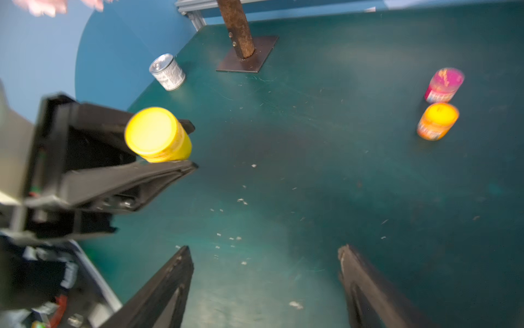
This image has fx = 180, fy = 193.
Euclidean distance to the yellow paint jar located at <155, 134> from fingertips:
0.097m
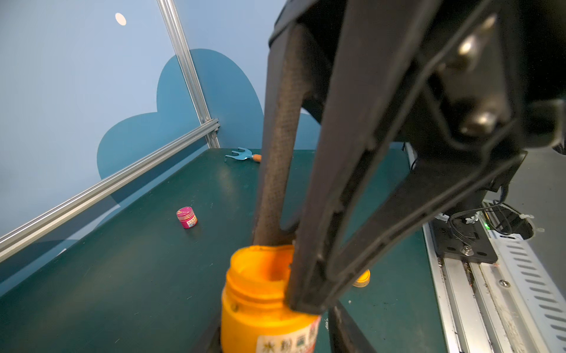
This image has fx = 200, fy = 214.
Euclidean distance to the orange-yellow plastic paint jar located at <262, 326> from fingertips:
0.036m
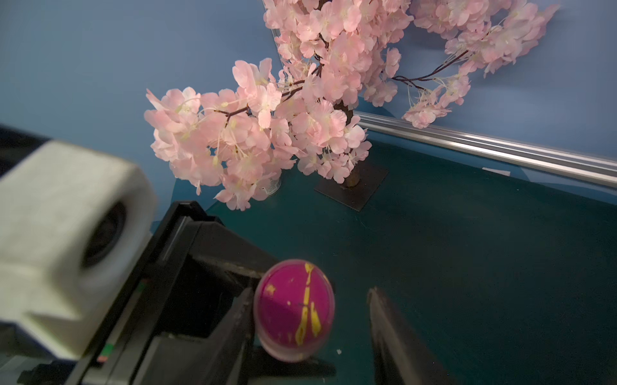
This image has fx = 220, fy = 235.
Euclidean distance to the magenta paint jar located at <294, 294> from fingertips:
0.014m
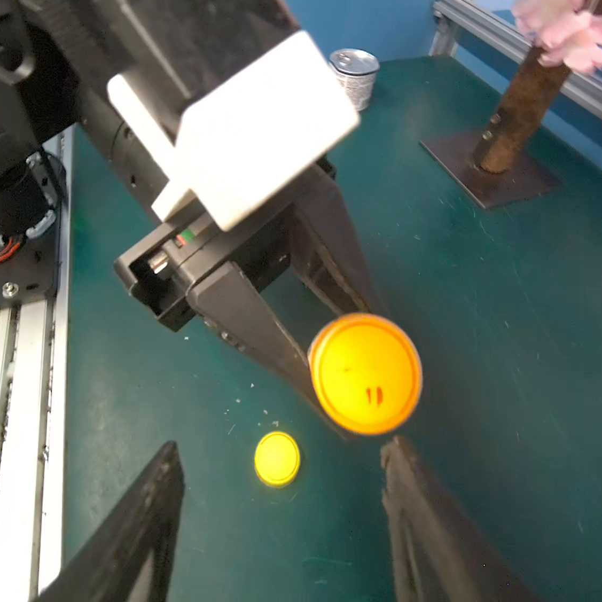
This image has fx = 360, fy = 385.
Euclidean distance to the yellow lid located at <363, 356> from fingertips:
0.041m
